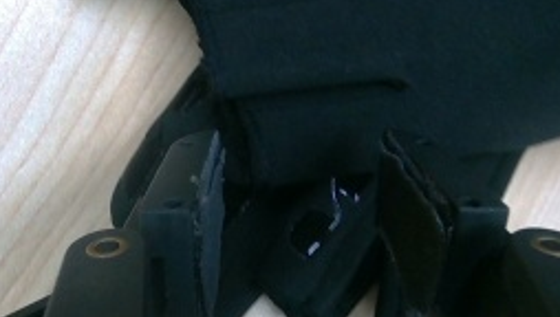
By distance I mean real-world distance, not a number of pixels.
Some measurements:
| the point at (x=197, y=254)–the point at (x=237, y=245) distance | 1.5 inches |
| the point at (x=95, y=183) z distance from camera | 4.6 inches |
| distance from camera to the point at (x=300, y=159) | 4.5 inches |
